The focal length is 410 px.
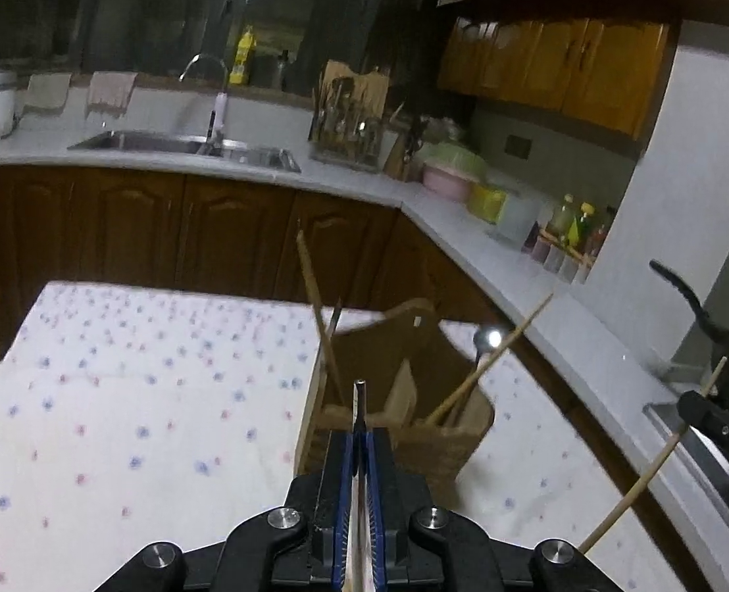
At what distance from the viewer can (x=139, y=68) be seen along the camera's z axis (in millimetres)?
1418

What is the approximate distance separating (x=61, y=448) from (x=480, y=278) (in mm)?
835

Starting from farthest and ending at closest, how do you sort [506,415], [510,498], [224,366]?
[506,415], [224,366], [510,498]

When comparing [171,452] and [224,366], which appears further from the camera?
[224,366]

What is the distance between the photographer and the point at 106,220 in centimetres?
109.0

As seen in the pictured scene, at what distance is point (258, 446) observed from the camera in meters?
0.369

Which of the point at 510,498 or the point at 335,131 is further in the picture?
the point at 335,131

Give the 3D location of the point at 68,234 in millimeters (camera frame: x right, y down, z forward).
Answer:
(-960, -229, 1062)

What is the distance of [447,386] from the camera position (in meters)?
0.353

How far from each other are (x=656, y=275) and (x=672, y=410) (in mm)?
346

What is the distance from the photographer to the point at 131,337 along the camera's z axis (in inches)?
17.57

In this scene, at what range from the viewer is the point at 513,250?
3.963 feet

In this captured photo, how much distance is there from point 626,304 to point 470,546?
987mm

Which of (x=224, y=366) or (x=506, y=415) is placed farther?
(x=506, y=415)

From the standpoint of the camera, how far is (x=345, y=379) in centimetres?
33.6

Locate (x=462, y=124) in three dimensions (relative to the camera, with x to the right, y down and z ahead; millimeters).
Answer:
(507, -901, 1949)

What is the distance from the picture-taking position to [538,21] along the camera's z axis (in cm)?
109.2

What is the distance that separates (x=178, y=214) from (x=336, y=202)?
50.6cm

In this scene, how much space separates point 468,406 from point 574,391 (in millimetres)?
384

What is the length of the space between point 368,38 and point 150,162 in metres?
1.196

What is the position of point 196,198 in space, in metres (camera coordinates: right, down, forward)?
(-0.513, -0.309, 1.158)

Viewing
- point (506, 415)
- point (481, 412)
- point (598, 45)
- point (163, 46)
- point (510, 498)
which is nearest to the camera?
point (481, 412)

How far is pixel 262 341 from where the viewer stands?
522 mm
